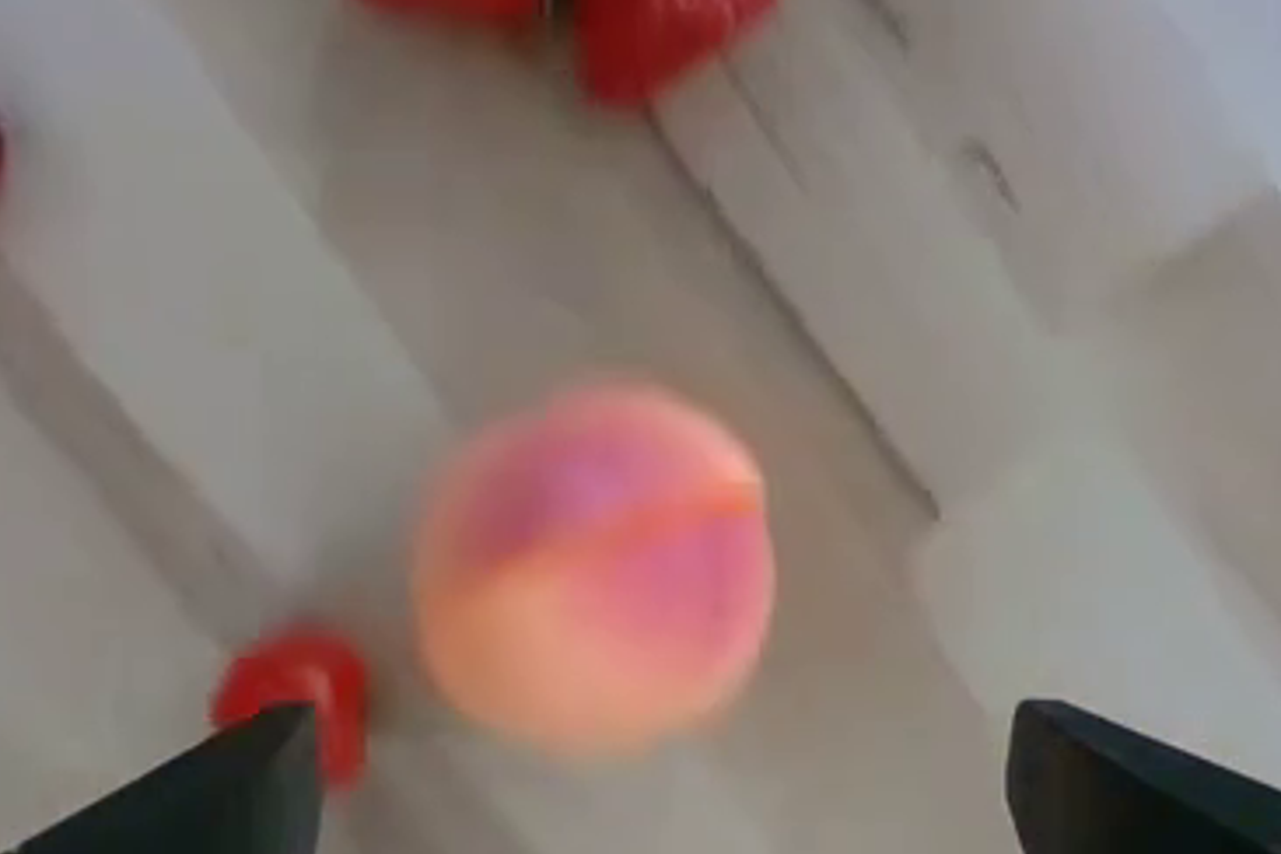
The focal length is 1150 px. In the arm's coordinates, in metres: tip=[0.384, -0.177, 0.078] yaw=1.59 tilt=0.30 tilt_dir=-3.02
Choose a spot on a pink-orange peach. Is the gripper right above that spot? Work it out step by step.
Pink-orange peach: pixel (589, 540)
Spot straight below the gripper: (679, 676)
Error right in the picture: about -0.012 m
Error up in the picture: about 0.018 m
Picture right, in the arm's axes = (cos(yaw), sin(yaw)) = (cos(1.59), sin(1.59)) = (-0.019, 1.000)
Picture up, in the arm's axes = (-sin(yaw), cos(yaw)) = (-1.000, -0.019)
Move = error right * picture right + error up * picture up = -0.012 * (-0.019, 1.000) + 0.018 * (-1.000, -0.019) = (-0.018, -0.012) m
New position = tip + move = (0.384, -0.177) + (-0.018, -0.012) = (0.366, -0.189) m
Length of the move = sqrt((-0.018)^2 + (-0.012)^2) = 0.022 m
Lined up (within 0.02 m)? 0.022 >= 0.02, so no
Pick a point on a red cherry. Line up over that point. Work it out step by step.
Red cherry: pixel (302, 666)
Spot straight below the gripper: (679, 676)
Error right in the picture: about -0.057 m
Error up in the picture: about -0.003 m
Picture right, in the arm's axes = (cos(yaw), sin(yaw)) = (cos(1.59), sin(1.59)) = (-0.019, 1.000)
Picture up, in the arm's axes = (-sin(yaw), cos(yaw)) = (-1.000, -0.019)
Move = error right * picture right + error up * picture up = -0.057 * (-0.019, 1.000) + (-0.003) * (-1.000, -0.019) = (0.004, -0.057) m
New position = tip + move = (0.384, -0.177) + (0.004, -0.057) = (0.388, -0.234) m
Length of the move = sqrt(0.004^2 + (-0.057)^2) = 0.057 m
Lined up already (within 0.02 m)? 0.057 >= 0.02, so no
